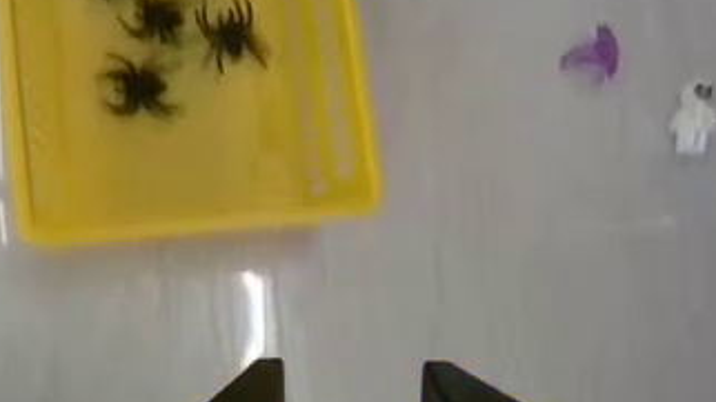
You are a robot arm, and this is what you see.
The distance between the lens and the point at column 379, row 367 is 280 millimetres.
In camera coordinates, the point at column 534, row 380 has a depth of 299 millimetres.
Going straight from the point at column 597, row 309 to the point at column 648, row 36 covers 133 millimetres.
The estimated depth of the point at column 123, row 32 from the camera is 274 millimetres.
Relative to the camera, the point at column 585, row 227 sits at a depth of 323 millimetres.
Measured point to point, the point at column 585, row 227 and the point at column 534, row 380 are 71 millimetres apart.
From the viewpoint of this photo, the point at column 648, row 36 is 355 millimetres away.
